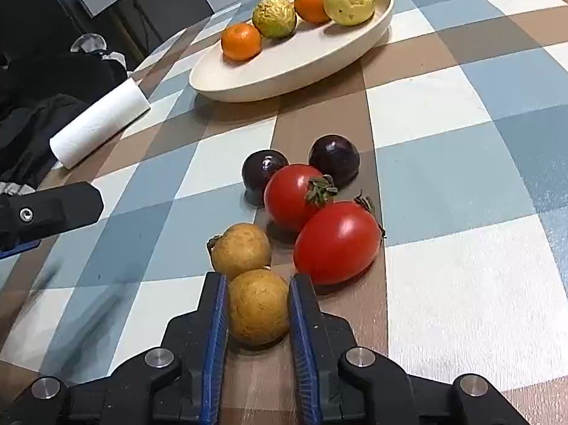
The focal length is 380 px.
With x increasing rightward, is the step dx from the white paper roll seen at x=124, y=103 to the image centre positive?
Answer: Yes
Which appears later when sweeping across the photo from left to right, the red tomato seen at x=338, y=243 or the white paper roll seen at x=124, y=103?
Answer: The red tomato
